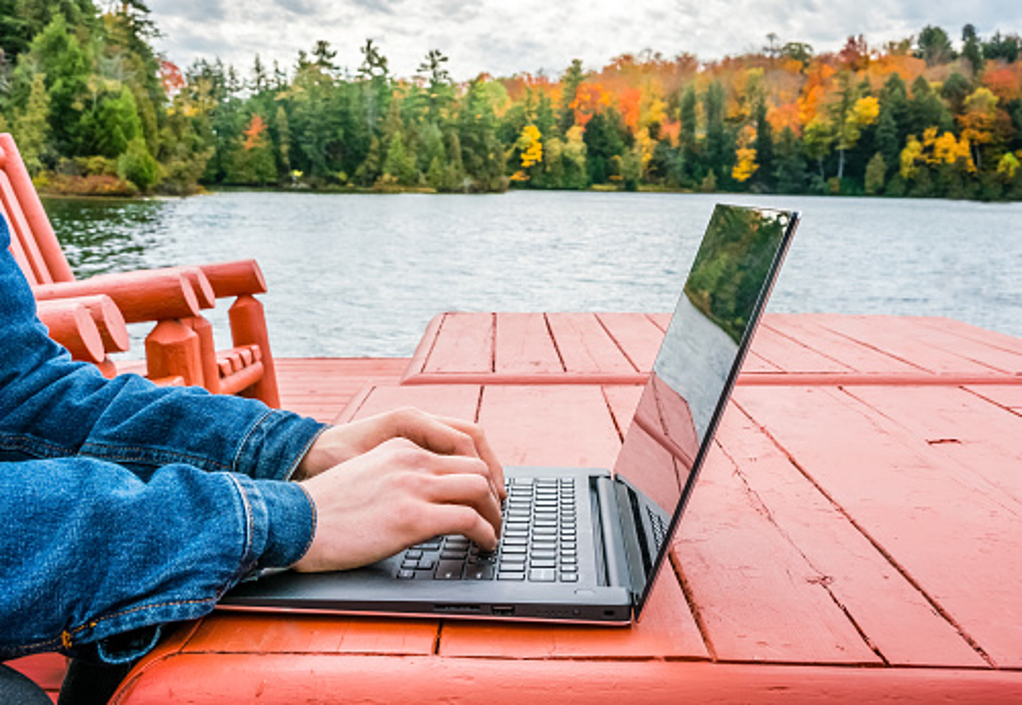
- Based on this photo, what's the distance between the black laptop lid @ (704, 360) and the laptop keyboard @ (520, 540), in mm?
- About 151 mm.
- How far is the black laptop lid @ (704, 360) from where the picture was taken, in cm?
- About 79.0 cm.
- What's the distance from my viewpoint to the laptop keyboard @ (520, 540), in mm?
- The laptop keyboard @ (520, 540) sits about 790 mm away.
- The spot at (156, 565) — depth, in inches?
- I'd say 26.8 in.
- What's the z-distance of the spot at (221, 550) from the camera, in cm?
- I'd estimate 68.8 cm.
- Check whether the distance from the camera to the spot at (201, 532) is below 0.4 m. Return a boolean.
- false
